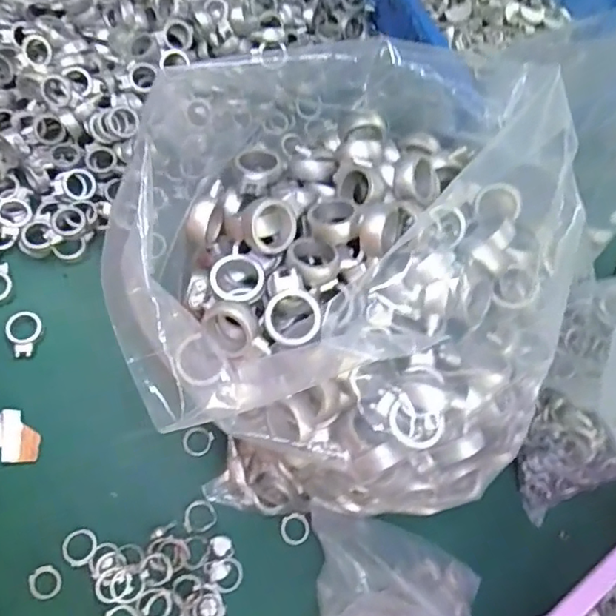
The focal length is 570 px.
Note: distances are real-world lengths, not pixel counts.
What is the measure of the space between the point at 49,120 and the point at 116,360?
0.715ft

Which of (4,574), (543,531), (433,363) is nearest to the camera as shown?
(433,363)

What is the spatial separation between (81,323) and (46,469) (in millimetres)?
109

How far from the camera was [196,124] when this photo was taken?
486 mm

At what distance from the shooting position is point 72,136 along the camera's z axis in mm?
485

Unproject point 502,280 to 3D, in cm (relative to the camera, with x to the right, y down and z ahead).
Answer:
(10.3, -1.5, 30.3)

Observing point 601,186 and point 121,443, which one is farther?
point 601,186

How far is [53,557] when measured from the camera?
38.5 cm

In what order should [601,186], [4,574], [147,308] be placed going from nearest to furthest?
[147,308] < [4,574] < [601,186]

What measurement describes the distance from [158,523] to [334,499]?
132 mm

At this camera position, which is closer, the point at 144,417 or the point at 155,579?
the point at 155,579

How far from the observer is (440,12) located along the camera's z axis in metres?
0.518

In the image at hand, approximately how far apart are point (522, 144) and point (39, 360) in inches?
14.41

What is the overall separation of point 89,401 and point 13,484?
0.074 metres

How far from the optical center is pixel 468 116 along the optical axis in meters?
0.288

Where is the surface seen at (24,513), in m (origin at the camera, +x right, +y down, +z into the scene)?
(-0.196, 0.142, 0.393)

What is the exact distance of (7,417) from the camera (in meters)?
0.408

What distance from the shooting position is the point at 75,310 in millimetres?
447

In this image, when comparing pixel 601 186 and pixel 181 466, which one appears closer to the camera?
pixel 181 466

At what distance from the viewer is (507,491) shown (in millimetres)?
449

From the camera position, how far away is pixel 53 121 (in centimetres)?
48.7

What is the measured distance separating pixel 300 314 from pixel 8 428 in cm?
26.2

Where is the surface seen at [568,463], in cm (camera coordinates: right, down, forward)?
(18.7, 11.2, 40.9)
